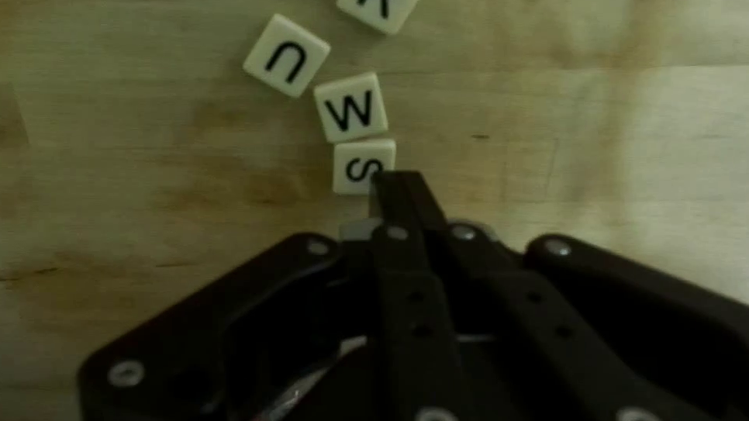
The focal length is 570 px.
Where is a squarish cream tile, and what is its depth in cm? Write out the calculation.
Location: (360, 170)
Edge pixels: (333, 167), (394, 167)
Span in pixels = 394 - 333 = 61 px
True span ~ 1.9 cm
Distance = focal length * true span / span in pixels = 570 * 1.9 / 61 = 17.8 cm
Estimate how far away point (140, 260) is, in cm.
20.4
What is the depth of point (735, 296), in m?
0.205
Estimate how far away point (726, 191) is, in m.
0.183
